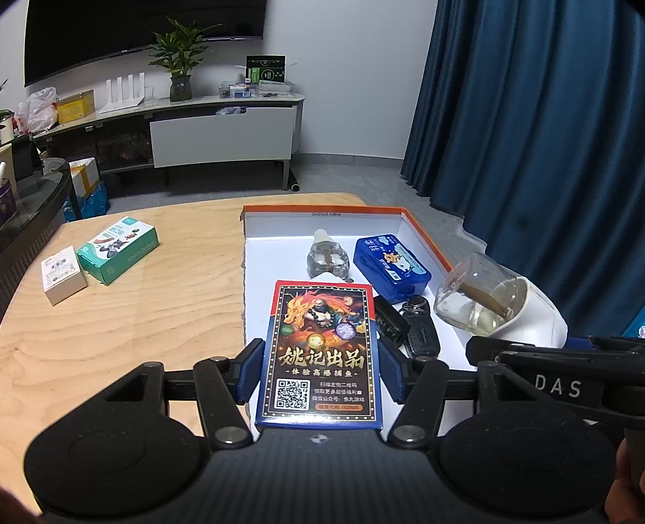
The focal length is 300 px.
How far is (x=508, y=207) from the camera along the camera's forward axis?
1039 millimetres

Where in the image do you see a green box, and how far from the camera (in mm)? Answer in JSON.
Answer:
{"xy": [117, 248], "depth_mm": 309}

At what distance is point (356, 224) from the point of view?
420 mm

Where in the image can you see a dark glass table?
(31, 213)

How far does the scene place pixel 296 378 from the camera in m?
0.130

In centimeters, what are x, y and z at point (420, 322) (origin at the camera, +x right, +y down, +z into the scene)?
(9.7, 5.9, 28.4)

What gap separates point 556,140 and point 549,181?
158 millimetres

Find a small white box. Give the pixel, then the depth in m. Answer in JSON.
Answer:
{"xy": [64, 273], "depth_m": 0.268}

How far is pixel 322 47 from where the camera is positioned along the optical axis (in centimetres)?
128.9

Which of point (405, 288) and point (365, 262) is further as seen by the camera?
point (365, 262)

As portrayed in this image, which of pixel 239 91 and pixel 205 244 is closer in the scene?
pixel 205 244

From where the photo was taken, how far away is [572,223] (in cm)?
78.8

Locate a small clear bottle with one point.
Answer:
(326, 258)

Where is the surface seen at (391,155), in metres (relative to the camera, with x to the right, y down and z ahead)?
(0.439, -0.680, 1.812)

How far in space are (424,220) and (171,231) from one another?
3.881 feet

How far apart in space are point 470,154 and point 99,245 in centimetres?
145.2

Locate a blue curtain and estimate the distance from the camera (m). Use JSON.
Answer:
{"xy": [545, 141], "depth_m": 0.802}

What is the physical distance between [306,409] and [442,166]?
1.500 meters

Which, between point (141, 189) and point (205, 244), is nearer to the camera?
point (205, 244)

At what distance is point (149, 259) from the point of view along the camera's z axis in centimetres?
34.8

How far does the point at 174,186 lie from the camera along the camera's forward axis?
1.344 m

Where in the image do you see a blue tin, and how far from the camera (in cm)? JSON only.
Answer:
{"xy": [390, 267], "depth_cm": 32.9}

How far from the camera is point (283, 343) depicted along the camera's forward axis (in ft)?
0.474
